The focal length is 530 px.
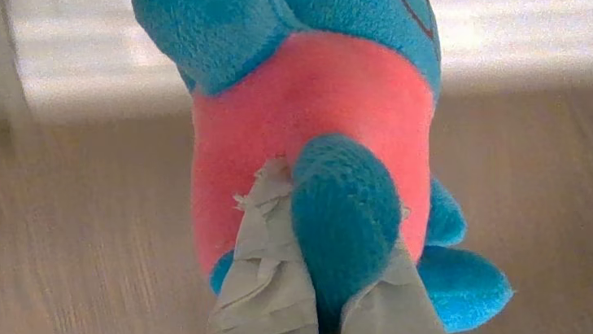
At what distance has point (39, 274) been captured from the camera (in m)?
0.44

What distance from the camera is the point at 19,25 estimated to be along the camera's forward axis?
359mm

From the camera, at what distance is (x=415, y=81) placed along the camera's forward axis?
0.15m

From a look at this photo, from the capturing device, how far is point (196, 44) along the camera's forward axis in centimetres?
12.6

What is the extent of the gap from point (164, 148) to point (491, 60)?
278 millimetres

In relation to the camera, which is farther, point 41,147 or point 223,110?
point 41,147

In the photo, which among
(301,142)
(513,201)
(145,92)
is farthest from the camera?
(513,201)

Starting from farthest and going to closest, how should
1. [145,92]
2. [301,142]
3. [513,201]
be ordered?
[513,201]
[145,92]
[301,142]

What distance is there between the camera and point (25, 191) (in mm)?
430

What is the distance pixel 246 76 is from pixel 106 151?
34.4 centimetres

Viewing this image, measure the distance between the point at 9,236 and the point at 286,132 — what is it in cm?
39.5

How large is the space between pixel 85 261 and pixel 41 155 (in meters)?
0.10

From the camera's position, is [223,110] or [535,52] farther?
[535,52]

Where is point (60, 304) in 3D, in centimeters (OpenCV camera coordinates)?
(-20.6, 11.9, 44.1)

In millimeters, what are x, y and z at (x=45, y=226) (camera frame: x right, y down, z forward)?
(-215, 50, 435)

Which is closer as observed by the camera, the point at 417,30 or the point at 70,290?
the point at 417,30

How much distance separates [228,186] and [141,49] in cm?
28.4

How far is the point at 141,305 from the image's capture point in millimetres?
456

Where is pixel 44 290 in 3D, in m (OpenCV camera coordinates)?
(-0.218, 0.106, 0.438)

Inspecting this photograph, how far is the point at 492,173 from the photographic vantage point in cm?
51.5

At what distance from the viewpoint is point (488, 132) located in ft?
1.68

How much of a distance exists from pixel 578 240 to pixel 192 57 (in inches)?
20.51

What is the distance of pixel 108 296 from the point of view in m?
0.45
